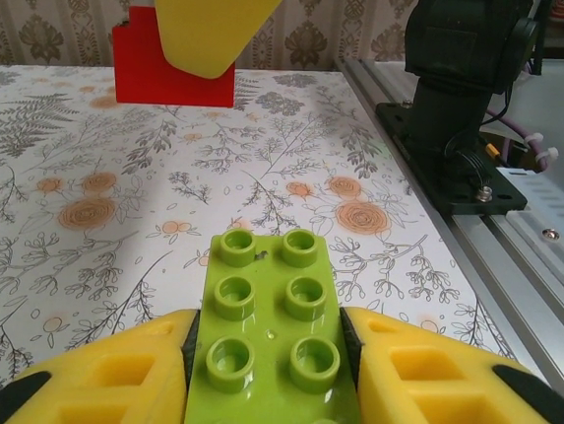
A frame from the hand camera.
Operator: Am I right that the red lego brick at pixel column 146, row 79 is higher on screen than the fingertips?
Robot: Yes.
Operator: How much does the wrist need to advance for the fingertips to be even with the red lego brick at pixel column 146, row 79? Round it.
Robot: Roughly 3 cm ahead of the tips.
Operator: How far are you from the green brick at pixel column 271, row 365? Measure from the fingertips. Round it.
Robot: My estimate: 2 cm.
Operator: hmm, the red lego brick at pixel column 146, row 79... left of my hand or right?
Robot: Left, as far as I can tell.
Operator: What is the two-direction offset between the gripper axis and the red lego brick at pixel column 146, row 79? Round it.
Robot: It's 3 cm left and 5 cm up in the gripper's frame.
